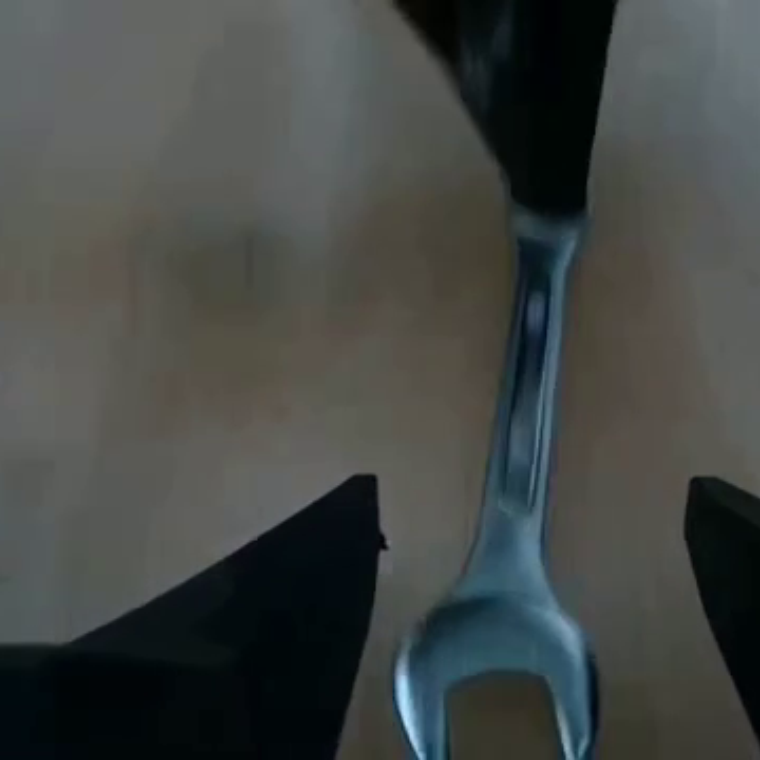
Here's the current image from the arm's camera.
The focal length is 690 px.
Question: How should I move — left/right, up/down — so the gripper aims at the silver wrench? Use a full sentence.
Answer: The end effector points straight at the silver wrench after shifting 0.5 cm left and 2.5 cm down.

Question: Compute the depth of the silver wrench in camera coordinates. Use a full sentence.
Answer: The image puts the silver wrench at a depth of 11.8 cm.

